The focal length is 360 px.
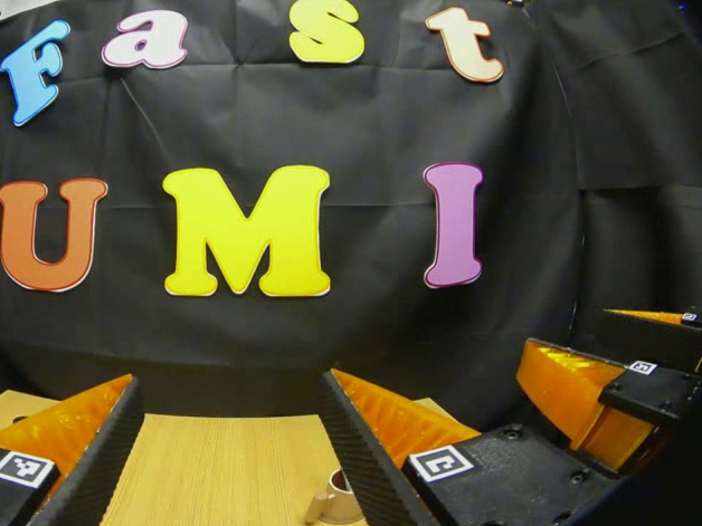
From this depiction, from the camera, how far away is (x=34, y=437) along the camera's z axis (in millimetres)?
63

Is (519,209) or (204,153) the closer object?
(204,153)

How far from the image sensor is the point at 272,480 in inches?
18.70

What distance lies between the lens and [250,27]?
52.7 centimetres

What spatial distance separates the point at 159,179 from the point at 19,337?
0.475 metres

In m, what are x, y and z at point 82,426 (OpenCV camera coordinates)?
(-0.079, 0.064, 0.080)

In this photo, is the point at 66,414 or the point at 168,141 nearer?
the point at 66,414

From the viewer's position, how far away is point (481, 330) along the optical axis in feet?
2.389

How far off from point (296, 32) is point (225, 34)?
139 mm

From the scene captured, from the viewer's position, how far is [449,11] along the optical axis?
0.605 meters

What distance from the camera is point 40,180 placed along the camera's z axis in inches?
17.62

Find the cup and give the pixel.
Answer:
[338,499]

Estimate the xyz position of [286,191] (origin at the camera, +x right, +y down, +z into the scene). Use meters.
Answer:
(-0.106, -0.137, 0.587)

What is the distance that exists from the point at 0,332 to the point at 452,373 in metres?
0.958

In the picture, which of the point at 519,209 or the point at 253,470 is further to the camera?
the point at 519,209

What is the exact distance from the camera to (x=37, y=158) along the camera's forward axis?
439mm

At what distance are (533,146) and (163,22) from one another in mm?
808

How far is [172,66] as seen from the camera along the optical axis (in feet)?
1.622
